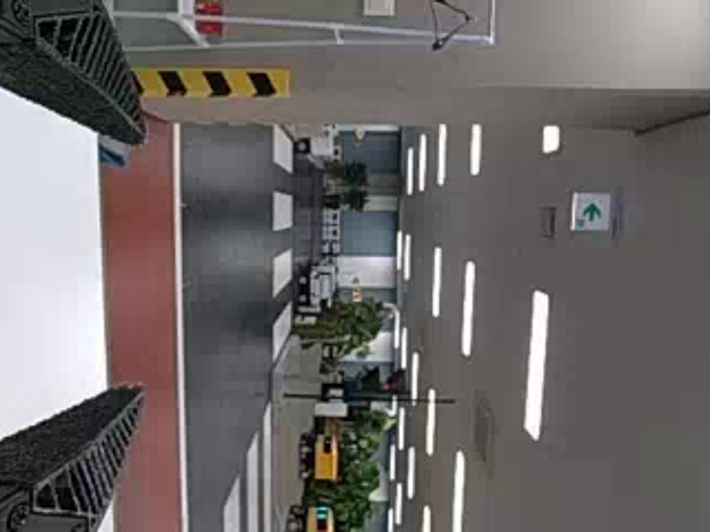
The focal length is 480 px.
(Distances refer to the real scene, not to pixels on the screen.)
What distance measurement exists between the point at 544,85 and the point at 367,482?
10.085 meters

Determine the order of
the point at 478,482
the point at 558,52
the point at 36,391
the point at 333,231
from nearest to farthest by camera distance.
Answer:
the point at 36,391
the point at 558,52
the point at 478,482
the point at 333,231

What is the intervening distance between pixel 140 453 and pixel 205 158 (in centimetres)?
208.0

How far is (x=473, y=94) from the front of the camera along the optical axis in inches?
81.95

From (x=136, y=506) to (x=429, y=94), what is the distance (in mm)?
2547

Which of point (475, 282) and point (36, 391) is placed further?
point (475, 282)

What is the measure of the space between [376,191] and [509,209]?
242.26 inches

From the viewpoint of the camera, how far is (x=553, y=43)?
1955mm

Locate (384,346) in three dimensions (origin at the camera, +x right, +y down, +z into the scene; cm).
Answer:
(64.0, 176.8, 1052.7)

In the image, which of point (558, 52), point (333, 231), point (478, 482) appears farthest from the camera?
point (333, 231)

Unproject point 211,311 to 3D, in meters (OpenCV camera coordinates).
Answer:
(-1.163, 0.370, 3.855)

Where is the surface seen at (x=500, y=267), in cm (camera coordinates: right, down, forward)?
(160.1, 1.4, 538.6)

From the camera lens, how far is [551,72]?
1.968 meters

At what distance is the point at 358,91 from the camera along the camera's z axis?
2.025 m

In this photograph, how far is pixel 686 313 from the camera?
2.399 m

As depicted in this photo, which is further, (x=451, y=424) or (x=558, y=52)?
(x=451, y=424)

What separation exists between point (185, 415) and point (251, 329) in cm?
215.9

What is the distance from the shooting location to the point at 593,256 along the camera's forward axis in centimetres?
332.0

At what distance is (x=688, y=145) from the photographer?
238.7 centimetres

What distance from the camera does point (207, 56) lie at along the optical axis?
1.955 m

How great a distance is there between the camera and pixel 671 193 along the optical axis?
2518 mm

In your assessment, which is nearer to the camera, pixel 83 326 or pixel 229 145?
pixel 83 326

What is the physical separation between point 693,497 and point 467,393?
446.0cm
